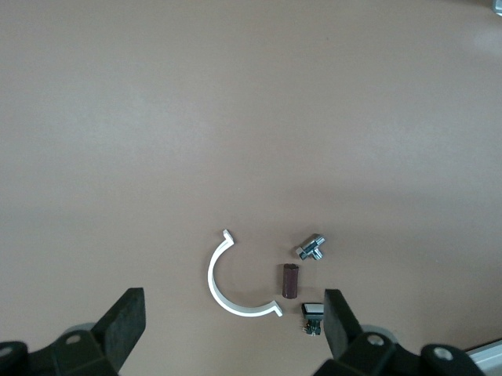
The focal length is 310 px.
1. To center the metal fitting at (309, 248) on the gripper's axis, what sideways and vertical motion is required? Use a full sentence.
The sideways and vertical offset from the gripper's axis to the metal fitting at (309, 248) is 11.6 cm right and 8.3 cm down.
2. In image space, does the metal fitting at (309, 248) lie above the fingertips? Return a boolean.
True.
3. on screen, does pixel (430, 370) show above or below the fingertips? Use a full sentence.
Pixel (430, 370) appears below the fingertips in the photo.
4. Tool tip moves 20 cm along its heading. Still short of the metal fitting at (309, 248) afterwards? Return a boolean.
True
